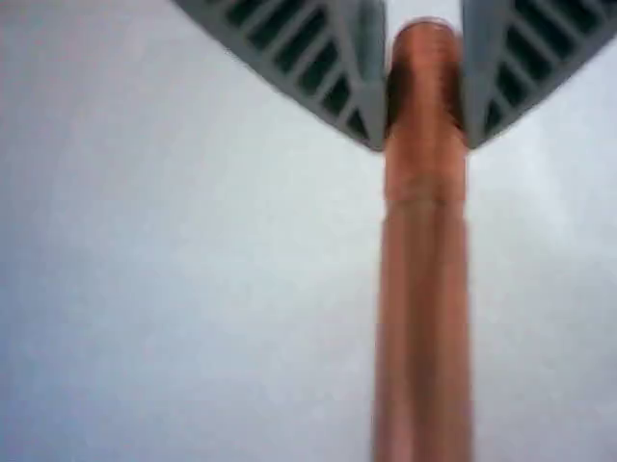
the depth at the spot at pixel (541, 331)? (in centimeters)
18.5 centimeters.
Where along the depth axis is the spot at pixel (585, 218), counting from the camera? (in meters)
0.137 meters.
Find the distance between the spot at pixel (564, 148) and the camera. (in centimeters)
11.9 centimeters.
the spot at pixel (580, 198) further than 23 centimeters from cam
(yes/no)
No.
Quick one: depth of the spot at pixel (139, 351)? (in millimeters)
217 millimeters.
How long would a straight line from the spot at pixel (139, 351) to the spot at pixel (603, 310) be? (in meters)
0.205 meters.
